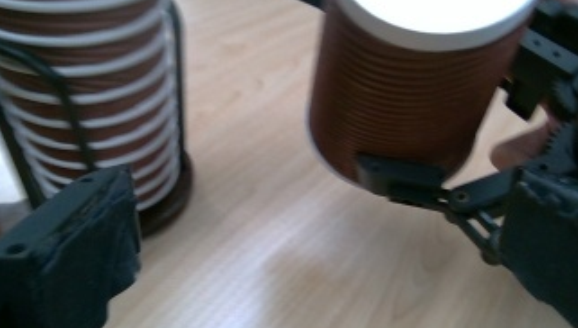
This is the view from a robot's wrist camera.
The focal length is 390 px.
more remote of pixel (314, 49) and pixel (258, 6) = Pixel (258, 6)
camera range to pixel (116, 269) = 8 centimetres
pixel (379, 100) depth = 16 centimetres
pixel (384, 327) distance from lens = 23 centimetres
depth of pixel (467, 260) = 27 centimetres
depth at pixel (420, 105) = 16 centimetres
